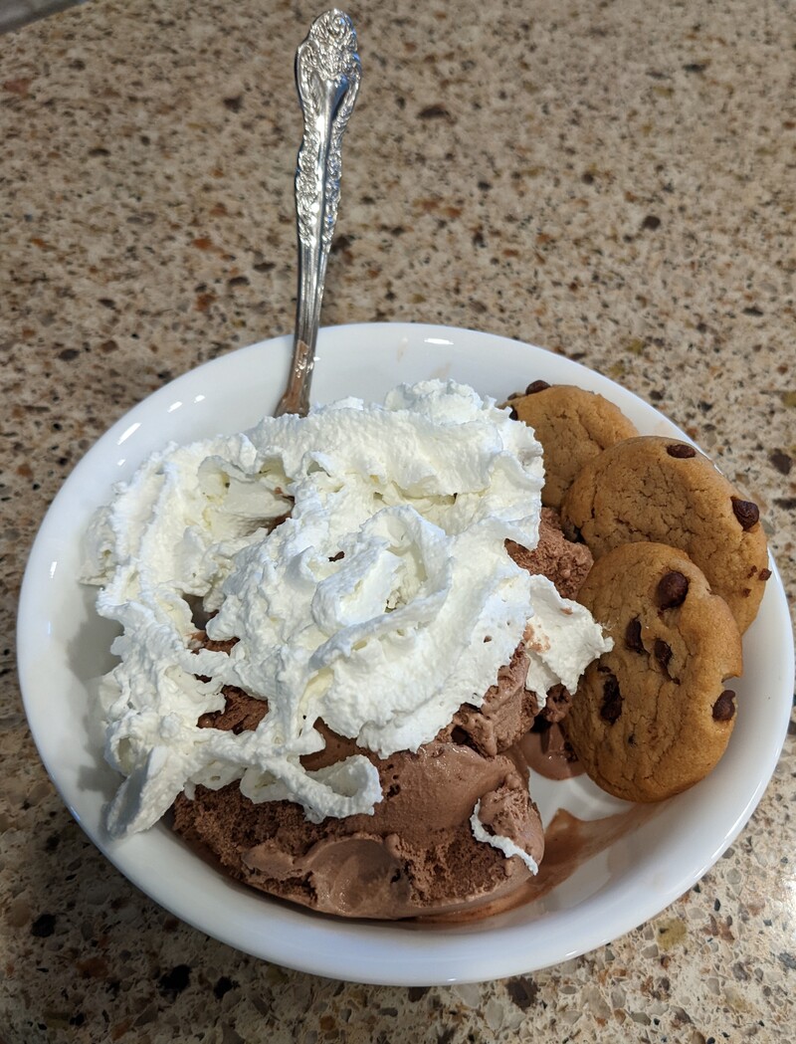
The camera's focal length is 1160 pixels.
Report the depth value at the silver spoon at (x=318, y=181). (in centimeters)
Roughly 30.5 cm.
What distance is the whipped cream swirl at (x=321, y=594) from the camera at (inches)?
Roughly 9.3 in.
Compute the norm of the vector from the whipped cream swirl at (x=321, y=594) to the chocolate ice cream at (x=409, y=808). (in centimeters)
Roughly 4.7 cm.
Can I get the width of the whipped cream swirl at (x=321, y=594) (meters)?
Roughly 0.106 m.
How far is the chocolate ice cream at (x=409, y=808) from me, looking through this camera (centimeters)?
Roughly 23.5 cm.
